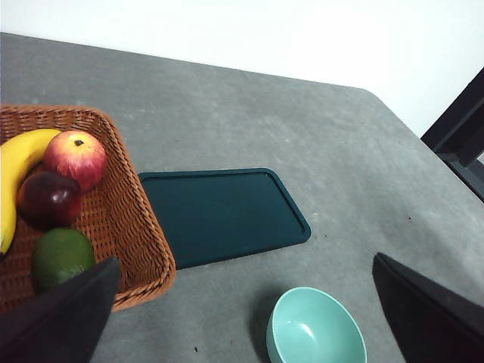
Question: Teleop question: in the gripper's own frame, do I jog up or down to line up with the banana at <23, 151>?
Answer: Down.

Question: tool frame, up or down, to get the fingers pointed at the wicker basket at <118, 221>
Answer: Down.

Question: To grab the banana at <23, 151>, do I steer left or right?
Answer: Left.

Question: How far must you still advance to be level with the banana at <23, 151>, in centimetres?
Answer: ~28.2 centimetres.

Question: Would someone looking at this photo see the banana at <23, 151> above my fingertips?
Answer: Yes.

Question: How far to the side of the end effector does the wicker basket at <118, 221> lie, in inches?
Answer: Left by 6.2 inches.

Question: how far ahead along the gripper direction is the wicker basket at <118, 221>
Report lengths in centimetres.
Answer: ~27.1 centimetres.

